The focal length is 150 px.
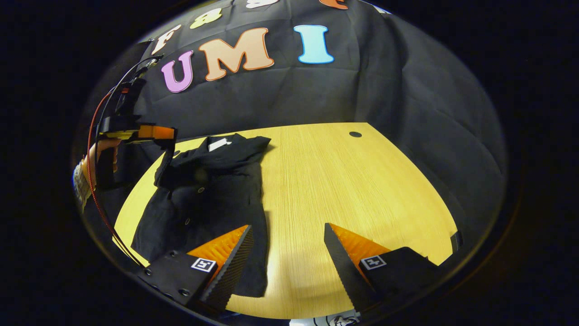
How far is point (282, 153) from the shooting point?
46.2 centimetres

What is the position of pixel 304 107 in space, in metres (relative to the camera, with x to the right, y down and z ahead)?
(0.087, -0.377, 0.643)

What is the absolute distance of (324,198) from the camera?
30.3cm

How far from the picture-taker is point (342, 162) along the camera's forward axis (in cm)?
39.9

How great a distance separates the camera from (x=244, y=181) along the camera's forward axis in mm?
354

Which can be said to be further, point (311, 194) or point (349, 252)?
point (311, 194)

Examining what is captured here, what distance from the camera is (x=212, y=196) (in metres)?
0.317

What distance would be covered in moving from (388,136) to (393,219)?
71.3cm

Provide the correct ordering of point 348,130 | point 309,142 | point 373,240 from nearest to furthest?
1. point 373,240
2. point 309,142
3. point 348,130

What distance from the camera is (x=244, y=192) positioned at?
32.5cm

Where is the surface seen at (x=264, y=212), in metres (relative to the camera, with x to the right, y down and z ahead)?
(-0.042, 0.076, 0.280)

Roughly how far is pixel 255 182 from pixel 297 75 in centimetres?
58.1

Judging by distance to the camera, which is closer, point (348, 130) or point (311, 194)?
point (311, 194)

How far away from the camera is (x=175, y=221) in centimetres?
25.6

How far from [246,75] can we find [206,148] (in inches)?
17.09

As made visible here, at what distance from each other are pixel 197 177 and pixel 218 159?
0.280ft

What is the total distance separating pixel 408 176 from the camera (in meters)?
0.322
